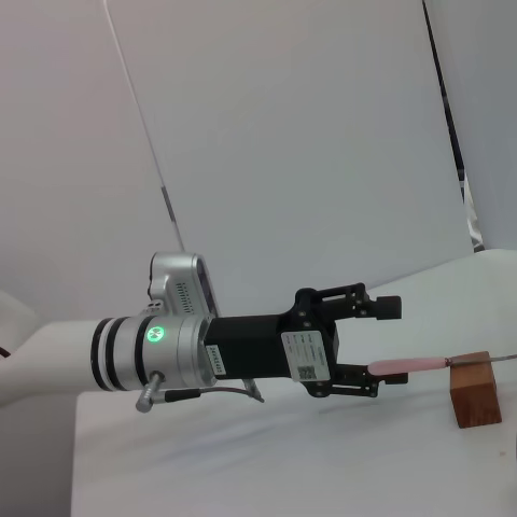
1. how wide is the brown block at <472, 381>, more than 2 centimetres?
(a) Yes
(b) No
a
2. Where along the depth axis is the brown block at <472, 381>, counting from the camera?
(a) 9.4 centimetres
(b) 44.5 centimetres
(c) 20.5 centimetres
b
